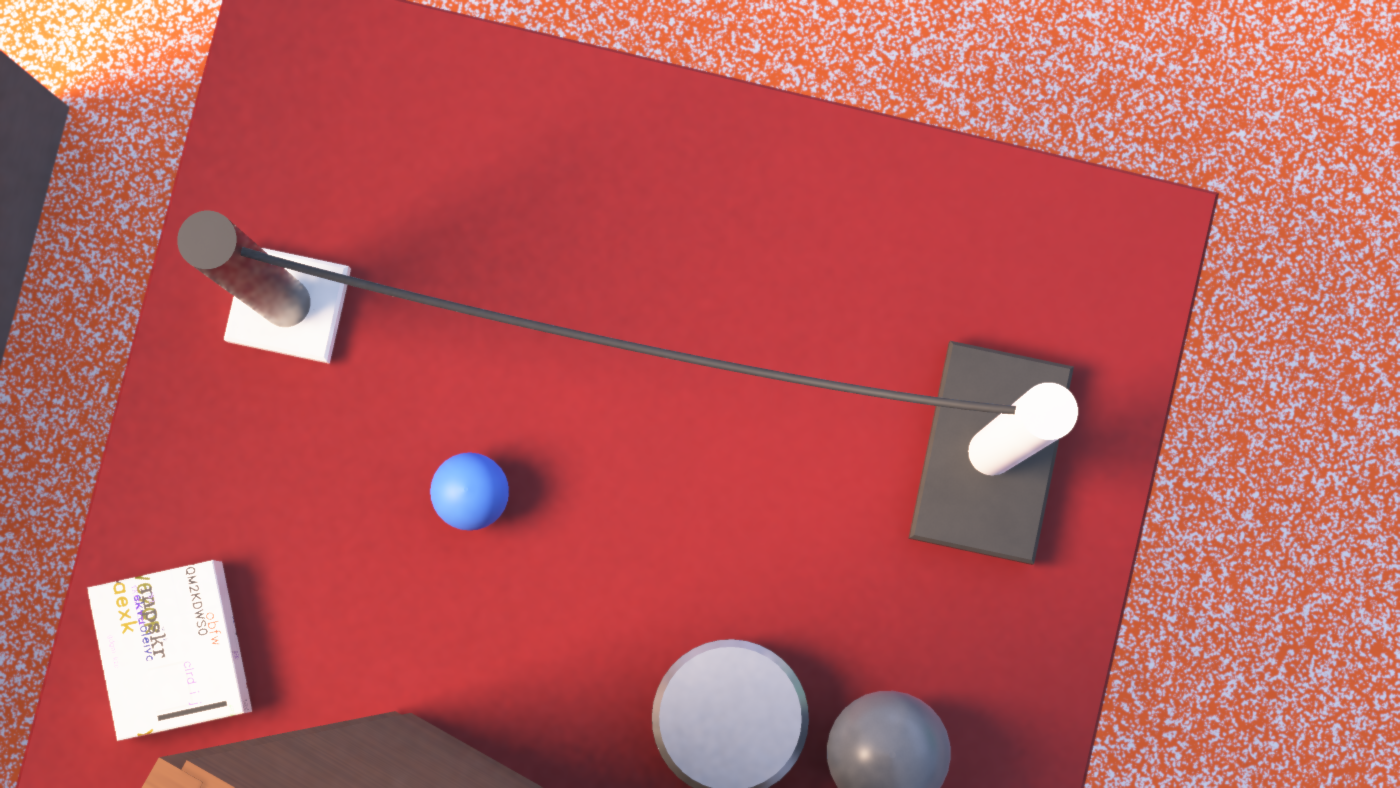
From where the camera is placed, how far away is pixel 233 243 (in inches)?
50.57

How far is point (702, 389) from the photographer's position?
1.53m

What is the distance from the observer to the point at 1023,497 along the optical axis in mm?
1505

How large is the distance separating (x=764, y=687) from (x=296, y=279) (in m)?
0.34

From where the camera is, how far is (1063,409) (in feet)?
4.10

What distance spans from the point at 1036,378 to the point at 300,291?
40.7cm

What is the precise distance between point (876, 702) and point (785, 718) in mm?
52

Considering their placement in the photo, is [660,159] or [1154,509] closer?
[660,159]

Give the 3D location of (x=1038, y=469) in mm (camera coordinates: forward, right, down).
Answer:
(1507, 187, 42)

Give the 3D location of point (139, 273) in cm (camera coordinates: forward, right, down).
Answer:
(237.3, -48.7, -10.5)

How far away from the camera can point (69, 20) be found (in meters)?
2.40

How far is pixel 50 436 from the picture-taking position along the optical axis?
2.36 m

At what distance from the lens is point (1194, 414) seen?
2.36m

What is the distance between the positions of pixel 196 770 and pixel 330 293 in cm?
67.0

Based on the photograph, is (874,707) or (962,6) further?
(962,6)

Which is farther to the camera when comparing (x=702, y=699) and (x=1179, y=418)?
(x=1179, y=418)

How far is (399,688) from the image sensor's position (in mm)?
1513
